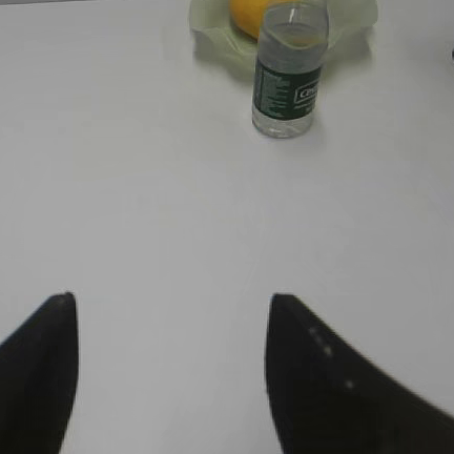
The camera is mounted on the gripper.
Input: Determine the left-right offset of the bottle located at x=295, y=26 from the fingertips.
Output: 107 mm to the right
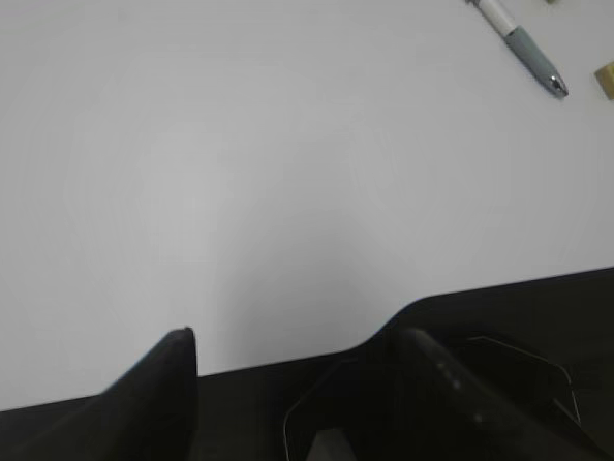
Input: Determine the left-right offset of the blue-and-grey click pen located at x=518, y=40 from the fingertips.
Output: 149 mm to the right
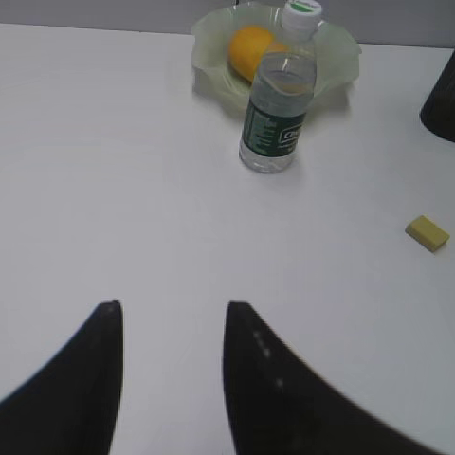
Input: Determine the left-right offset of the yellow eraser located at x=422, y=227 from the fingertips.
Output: 242 mm to the right
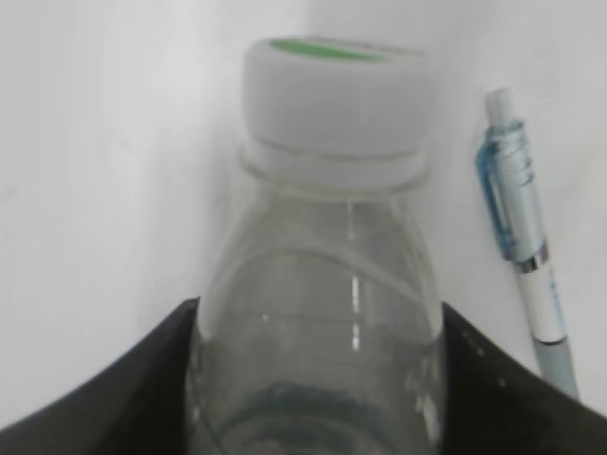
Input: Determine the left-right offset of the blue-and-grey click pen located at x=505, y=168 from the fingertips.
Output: 62 mm to the right
